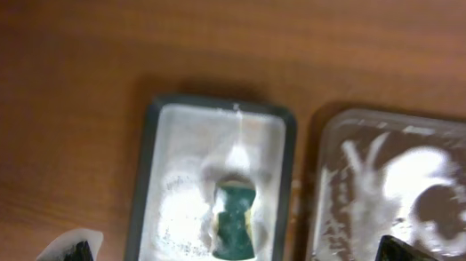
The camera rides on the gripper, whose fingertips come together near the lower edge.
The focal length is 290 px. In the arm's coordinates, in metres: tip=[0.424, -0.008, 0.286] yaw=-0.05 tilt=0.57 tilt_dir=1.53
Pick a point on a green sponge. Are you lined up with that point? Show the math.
Green sponge: pixel (236, 224)
Spot straight below the gripper: (235, 203)
Gap right in the picture ≈ 0.000 m
Gap up in the picture ≈ -0.024 m
Picture right, in the arm's axes = (cos(yaw), sin(yaw)) = (cos(-0.05), sin(-0.05)) = (0.999, -0.050)
Picture up, in the arm's axes = (-sin(yaw), cos(yaw)) = (0.050, 0.999)
Move = gap right × picture right + gap up × picture up = 0.000 × (0.999, -0.050) + (-0.024) × (0.050, 0.999) = (-0.001, -0.024) m
New position = tip + move = (0.424, -0.008) + (-0.001, -0.024) = (0.423, -0.032) m
Length of the move = √((-0.001)² + (-0.024)²) = 0.024 m
Lined up (within 0.02 m)? 0.024 ≥ 0.02, so no
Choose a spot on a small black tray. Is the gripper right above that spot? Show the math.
Small black tray: pixel (142, 214)
Spot straight below the gripper: (235, 203)
Gap right in the picture ≈ -0.121 m
Gap up in the picture ≈ -0.016 m
Picture right, in the arm's axes = (cos(yaw), sin(yaw)) = (cos(-0.05), sin(-0.05)) = (0.999, -0.050)
Picture up, in the arm's axes = (-sin(yaw), cos(yaw)) = (0.050, 0.999)
Move = gap right × picture right + gap up × picture up = -0.121 × (0.999, -0.050) + (-0.016) × (0.050, 0.999) = (-0.122, -0.010) m
New position = tip + move = (0.424, -0.008) + (-0.122, -0.010) = (0.302, -0.018) m
Length of the move = √((-0.122)² + (-0.010)²) = 0.122 m
Lined up (within 0.02 m)? 0.122 ≥ 0.02, so no
